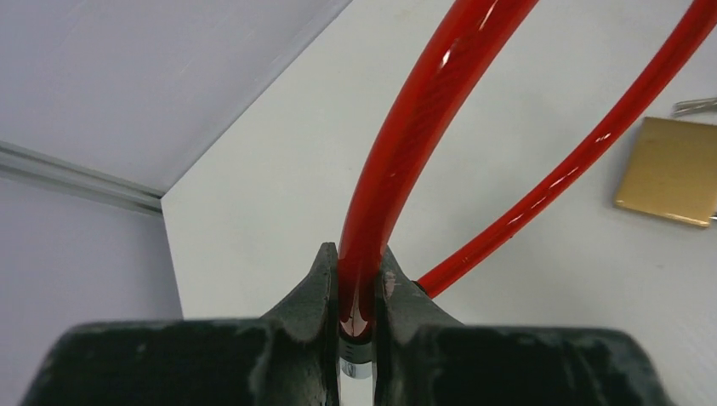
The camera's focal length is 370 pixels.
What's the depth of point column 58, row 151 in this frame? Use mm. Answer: Around 480 mm
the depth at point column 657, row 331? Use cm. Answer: Around 22.3 cm
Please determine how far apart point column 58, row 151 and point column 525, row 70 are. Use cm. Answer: Around 56.4 cm
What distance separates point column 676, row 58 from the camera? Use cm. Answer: Around 13.5 cm
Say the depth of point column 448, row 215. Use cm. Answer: Around 31.9 cm
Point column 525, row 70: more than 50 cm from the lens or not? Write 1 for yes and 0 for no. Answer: 0
